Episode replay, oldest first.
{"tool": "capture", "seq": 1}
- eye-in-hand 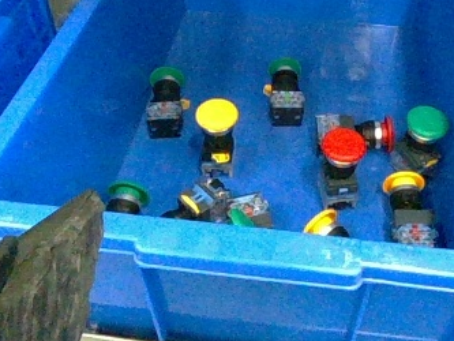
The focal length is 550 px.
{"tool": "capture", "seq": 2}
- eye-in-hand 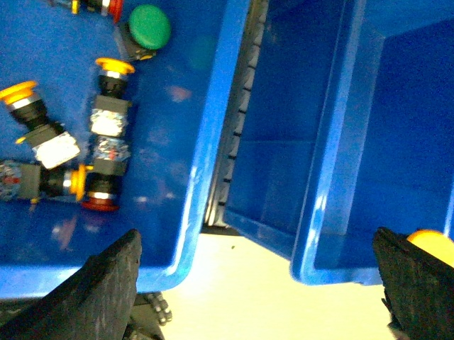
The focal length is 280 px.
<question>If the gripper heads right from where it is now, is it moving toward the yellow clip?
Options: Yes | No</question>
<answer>No</answer>
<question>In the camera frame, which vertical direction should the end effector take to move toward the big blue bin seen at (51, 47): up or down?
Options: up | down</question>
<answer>up</answer>
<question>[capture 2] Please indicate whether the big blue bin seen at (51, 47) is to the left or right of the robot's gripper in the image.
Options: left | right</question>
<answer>left</answer>
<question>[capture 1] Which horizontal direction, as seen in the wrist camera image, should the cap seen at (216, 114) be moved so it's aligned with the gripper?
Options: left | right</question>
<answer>right</answer>
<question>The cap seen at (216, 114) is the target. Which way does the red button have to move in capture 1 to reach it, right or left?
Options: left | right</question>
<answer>left</answer>
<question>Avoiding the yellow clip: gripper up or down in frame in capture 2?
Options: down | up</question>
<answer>down</answer>
